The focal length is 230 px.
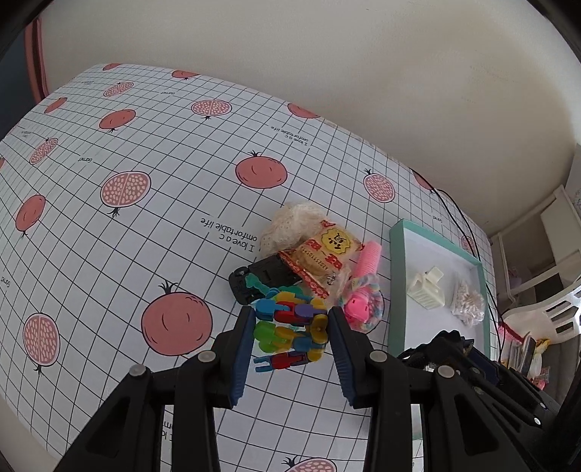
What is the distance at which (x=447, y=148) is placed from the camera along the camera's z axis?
431 millimetres

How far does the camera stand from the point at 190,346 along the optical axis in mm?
182

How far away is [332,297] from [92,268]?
25.2 centimetres

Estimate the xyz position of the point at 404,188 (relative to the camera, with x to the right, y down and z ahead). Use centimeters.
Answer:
(21.5, -9.4, 39.9)

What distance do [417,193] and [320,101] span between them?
29.2cm

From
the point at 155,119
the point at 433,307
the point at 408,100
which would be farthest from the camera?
the point at 408,100

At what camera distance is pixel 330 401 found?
19.1cm

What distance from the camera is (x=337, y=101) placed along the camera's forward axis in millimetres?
454

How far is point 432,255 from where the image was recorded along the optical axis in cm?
33.1

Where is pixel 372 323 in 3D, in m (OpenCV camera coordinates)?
(0.088, 0.092, 0.224)

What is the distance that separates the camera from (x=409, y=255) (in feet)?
1.025

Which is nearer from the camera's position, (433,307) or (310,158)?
(433,307)

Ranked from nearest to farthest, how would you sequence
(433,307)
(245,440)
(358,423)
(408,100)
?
1. (245,440)
2. (358,423)
3. (433,307)
4. (408,100)

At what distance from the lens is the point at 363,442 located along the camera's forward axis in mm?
171

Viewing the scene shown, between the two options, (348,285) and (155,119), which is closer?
(348,285)

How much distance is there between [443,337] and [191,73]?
0.622 meters

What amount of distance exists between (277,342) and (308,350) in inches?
0.65

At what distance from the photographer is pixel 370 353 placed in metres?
0.072

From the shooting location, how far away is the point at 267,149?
332 millimetres

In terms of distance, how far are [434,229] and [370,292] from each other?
243mm

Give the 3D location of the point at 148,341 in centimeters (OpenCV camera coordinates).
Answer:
(-13.2, 9.5, 17.0)

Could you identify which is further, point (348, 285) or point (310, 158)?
point (310, 158)

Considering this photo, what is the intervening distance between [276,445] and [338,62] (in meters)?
0.618
